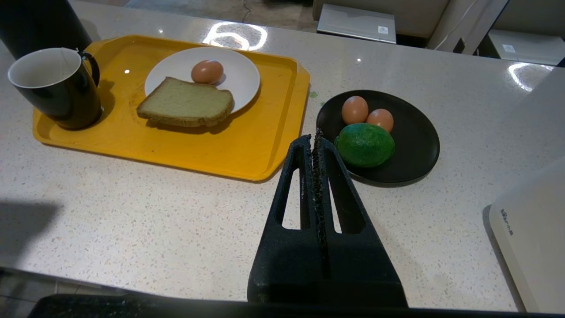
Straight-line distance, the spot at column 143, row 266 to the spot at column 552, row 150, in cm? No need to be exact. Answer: 66 centimeters.
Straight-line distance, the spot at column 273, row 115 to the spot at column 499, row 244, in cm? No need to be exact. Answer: 37 centimeters.
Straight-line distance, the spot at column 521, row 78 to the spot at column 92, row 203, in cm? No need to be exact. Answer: 83 centimeters.
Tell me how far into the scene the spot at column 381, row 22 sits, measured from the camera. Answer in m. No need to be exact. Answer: 1.76 meters.
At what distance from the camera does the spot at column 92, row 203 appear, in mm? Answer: 385 millimeters.
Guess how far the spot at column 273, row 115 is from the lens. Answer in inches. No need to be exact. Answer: 20 inches.
